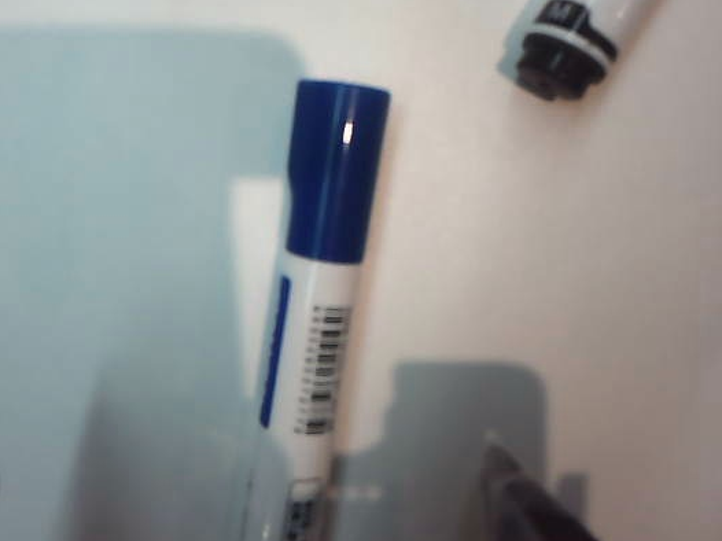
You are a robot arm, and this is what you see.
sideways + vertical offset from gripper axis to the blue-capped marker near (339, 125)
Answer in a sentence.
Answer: The alignment correction needed for the blue-capped marker near (339, 125) in the tool frame is 17 millimetres to the right and 42 millimetres up.
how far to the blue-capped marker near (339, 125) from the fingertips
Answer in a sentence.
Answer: Measured from the fingertips, the blue-capped marker near (339, 125) is 57 millimetres away.
